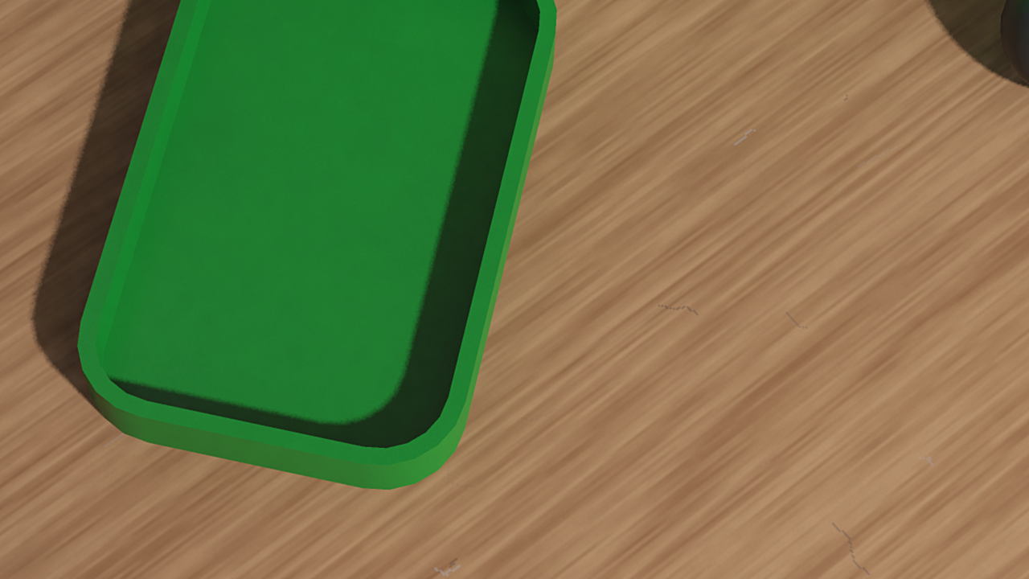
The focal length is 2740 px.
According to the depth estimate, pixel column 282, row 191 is 795 mm from the camera.
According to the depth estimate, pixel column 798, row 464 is 767 mm from the camera.
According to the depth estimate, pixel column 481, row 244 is 790 mm from the camera.
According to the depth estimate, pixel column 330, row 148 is 802 mm from the camera.
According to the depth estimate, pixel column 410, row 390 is 770 mm from the camera.
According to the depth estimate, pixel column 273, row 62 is 813 mm from the camera.
